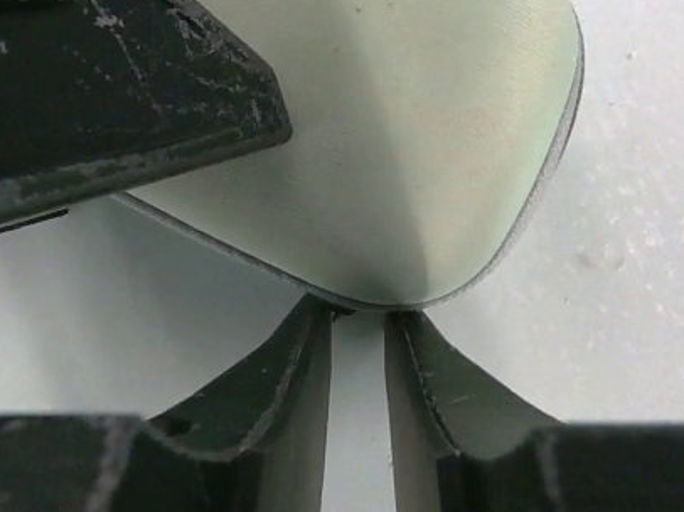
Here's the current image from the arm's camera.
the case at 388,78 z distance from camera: 12.0 cm.
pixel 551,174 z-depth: 15.2 cm.
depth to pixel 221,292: 17.2 cm.
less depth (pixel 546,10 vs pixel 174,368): Pixel 546,10.
